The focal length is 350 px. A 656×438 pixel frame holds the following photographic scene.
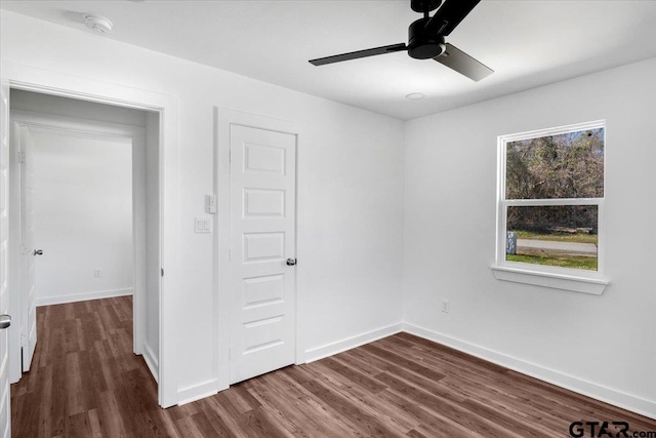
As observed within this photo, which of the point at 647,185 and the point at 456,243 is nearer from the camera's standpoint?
the point at 647,185

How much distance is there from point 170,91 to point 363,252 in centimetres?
229

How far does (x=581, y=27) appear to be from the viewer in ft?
6.41

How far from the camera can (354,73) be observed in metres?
2.64

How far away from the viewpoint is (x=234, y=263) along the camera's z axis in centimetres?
274

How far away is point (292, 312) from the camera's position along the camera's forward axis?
310 cm

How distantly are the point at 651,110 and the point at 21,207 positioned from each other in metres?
4.81

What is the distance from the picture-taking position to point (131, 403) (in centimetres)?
249

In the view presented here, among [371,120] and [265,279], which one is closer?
[265,279]

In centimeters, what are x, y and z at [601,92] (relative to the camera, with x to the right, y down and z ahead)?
(204, -94, 259)

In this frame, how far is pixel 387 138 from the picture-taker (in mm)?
3836

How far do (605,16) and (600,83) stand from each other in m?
0.92

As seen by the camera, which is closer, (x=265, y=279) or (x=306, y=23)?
(x=306, y=23)

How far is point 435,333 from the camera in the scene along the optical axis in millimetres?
3707

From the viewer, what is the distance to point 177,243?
8.05ft

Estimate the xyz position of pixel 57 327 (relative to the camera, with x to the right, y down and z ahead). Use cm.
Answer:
(-316, 127, 404)

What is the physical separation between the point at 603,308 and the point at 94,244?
6377 mm

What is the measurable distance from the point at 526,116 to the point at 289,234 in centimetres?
230

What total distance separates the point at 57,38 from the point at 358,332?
3.34 meters

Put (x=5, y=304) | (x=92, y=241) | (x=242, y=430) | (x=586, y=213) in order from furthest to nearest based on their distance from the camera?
(x=92, y=241) > (x=586, y=213) > (x=242, y=430) > (x=5, y=304)

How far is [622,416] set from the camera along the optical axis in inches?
93.0

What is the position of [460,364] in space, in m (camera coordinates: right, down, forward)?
(1.21, 1.33, 3.16)

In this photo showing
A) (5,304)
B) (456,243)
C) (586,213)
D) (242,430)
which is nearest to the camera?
(5,304)
